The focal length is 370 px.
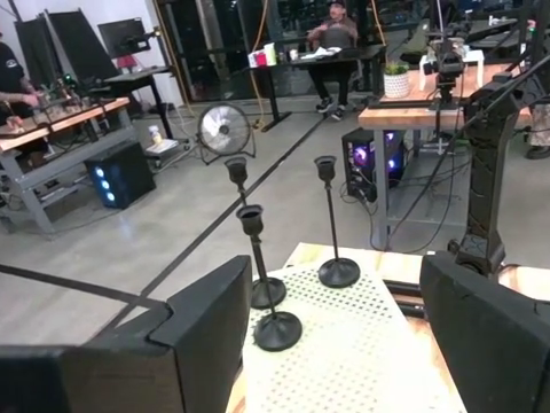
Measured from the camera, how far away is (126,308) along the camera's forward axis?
219.3cm

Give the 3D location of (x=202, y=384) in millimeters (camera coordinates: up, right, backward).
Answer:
(-34, -14, -71)

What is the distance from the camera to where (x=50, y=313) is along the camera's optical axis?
7.511 ft

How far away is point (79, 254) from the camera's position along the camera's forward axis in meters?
2.827

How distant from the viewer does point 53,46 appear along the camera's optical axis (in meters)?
3.475

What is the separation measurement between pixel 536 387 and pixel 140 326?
6.8 centimetres

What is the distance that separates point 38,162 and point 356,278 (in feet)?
10.679

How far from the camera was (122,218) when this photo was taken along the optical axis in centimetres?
321.0

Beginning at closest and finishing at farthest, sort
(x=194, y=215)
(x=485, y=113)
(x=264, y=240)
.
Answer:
1. (x=485, y=113)
2. (x=264, y=240)
3. (x=194, y=215)

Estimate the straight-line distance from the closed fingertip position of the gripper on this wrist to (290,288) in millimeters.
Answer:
512

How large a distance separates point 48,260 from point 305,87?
3582 mm

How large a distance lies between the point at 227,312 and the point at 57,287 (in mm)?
2848

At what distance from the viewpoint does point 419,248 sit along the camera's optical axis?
2006 millimetres

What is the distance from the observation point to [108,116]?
3650 millimetres

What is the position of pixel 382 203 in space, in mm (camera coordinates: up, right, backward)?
(16, 600, -2032)

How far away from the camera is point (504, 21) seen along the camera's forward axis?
2622mm

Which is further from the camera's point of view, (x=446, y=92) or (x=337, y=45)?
(x=337, y=45)

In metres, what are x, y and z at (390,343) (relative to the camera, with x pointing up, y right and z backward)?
(-0.178, 0.150, -0.470)

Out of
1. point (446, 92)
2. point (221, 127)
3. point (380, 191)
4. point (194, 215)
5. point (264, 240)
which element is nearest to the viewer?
point (446, 92)

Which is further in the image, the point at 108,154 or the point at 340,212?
the point at 108,154

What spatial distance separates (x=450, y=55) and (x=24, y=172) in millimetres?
3069

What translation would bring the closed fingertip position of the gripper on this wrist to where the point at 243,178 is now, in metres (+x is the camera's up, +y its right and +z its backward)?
(0.058, -0.061, -0.403)

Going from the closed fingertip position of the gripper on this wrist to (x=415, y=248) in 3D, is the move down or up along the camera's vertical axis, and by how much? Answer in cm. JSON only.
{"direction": "down", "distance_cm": 21.3}

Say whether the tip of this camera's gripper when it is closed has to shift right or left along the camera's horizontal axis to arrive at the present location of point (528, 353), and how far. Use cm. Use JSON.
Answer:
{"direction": "right", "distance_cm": 2.5}

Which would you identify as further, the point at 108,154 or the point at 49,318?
the point at 108,154

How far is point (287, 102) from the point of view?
201.11 inches

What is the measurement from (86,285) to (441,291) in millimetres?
2735
